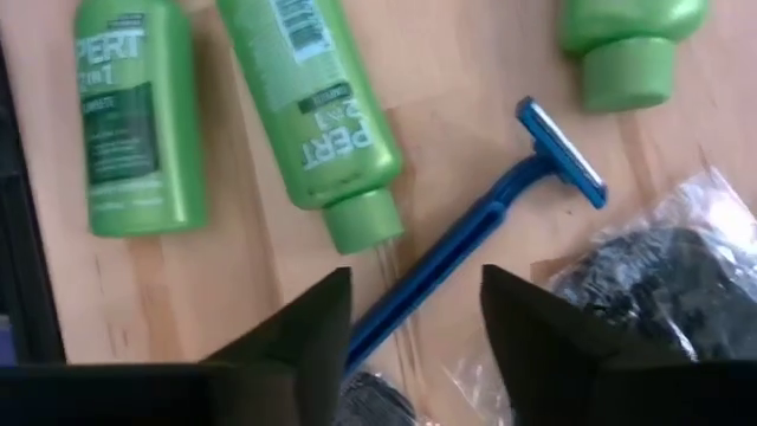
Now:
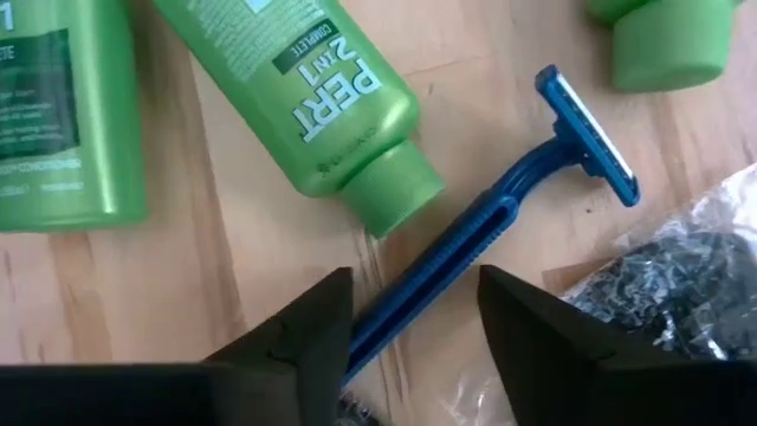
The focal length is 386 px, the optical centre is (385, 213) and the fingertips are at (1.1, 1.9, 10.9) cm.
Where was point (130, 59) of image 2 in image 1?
[194, 92]
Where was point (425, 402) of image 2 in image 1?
[434, 373]
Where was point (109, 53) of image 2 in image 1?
[177, 97]
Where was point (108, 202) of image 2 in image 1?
[180, 213]
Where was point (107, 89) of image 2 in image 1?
[176, 125]
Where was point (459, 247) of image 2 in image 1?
[458, 243]
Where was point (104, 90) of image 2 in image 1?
[174, 126]
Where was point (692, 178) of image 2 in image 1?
[656, 181]
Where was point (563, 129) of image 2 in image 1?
[540, 148]
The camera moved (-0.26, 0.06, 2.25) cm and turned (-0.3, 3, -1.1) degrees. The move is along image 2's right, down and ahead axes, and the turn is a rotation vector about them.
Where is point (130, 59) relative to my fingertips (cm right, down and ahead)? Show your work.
Same point in image 1: (194, 92)
Lens distortion: small
With the camera's turn undone = (194, 92) rotated by (0.3, -3, 1.1) degrees = (170, 82)
Disparity in x = 170 - 130 = 40 px
Pixels from centre = 170 - 385 = -215 px
Depth = (focal length * move right - pixels from centre * move ahead) / disparity = (386 * (-0.26) - (-215) * 2.25) / 40 = (-100.36 - (-483.75)) / 40 = 383.39 / 40 = 9.6 cm
Right of the camera = (x - centre x) * depth / focal length = (130 - 385) * 9.6 / 386 = -6.3 cm
Down from the camera = (y - centre y) * depth / focal length = (59 - 213) * 9.6 / 386 = -3.8 cm
Offset = (right, down, depth) - fingertips = (-6.3, -3.8, 9.6) - (1.1, 1.9, 10.9) = (-7.4, -5.7, -1.3) cm
Would the fingertips close on that exact spot? no
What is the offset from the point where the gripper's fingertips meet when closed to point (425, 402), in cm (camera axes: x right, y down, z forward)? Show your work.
Same point in image 1: (434, 373)
Lens distortion: small
With the camera's turn undone = (434, 373) rotated by (0.3, -3, 1.1) degrees = (410, 371)
Disparity in y = 371 - 402 = -31 px
Pixels from centre = 371 - 213 = 158 px
Depth = (focal length * move down - pixels from centre * move ahead) / disparity = (386 * 0.06 - 158 * 2.25) / (-31) = (23.16 - 355.5) / (-31) = -332.34 / (-31) = 10.7 cm
Right of the camera = (x - centre x) * depth / focal length = (425 - 385) * 10.7 / 386 = 1.1 cm
Down from the camera = (y - centre y) * depth / focal length = (402 - 213) * 10.7 / 386 = 5.2 cm
Offset = (right, down, depth) - fingertips = (1.1, 5.2, 10.7) - (1.1, 1.9, 10.9) = (0.0, 3.3, -0.2) cm
Would the fingertips close on that exact spot? no
